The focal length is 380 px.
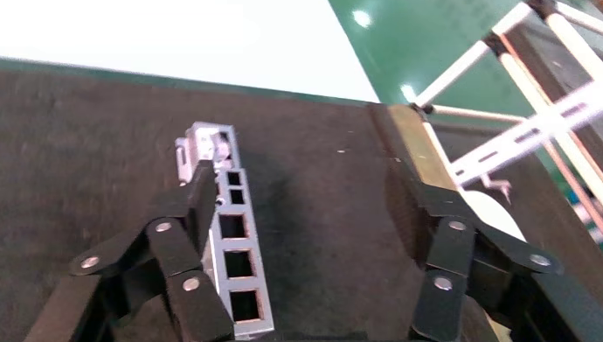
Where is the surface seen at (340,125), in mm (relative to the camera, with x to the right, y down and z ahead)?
(32, -38, 320)

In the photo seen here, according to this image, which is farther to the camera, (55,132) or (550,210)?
(550,210)

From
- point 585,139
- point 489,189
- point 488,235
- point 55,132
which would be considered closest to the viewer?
point 488,235

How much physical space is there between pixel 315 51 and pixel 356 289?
39.1cm

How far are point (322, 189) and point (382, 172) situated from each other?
0.219 ft

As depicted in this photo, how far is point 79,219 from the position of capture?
7.13 inches

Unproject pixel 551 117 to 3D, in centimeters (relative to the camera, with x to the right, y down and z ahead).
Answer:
(26.3, -5.7, 41.4)

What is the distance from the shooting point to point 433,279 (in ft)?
0.307

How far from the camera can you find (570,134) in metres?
0.792

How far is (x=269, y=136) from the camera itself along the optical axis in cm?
27.5

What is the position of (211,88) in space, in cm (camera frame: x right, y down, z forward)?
(-6.5, -5.9, 26.9)

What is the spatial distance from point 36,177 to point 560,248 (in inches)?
55.37

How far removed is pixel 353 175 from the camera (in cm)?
29.9

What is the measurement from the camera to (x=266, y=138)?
27.2cm

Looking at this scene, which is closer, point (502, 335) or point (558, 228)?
point (502, 335)

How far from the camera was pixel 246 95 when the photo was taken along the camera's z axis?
284mm

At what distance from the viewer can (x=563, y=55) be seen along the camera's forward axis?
861 mm

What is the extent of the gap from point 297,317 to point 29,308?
0.132 m

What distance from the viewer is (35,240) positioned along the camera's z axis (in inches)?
6.57

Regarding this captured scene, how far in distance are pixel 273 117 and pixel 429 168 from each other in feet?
0.504

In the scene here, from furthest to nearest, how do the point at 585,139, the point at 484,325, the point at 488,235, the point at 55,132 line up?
the point at 585,139
the point at 484,325
the point at 55,132
the point at 488,235

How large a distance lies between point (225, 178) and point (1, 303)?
11.5 centimetres

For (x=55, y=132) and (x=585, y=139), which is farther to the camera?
(x=585, y=139)
